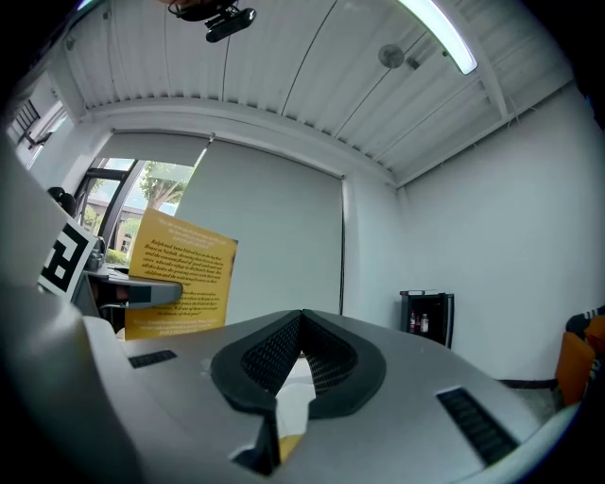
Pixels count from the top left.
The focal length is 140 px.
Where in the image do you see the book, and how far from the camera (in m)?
[179, 274], 0.16 m

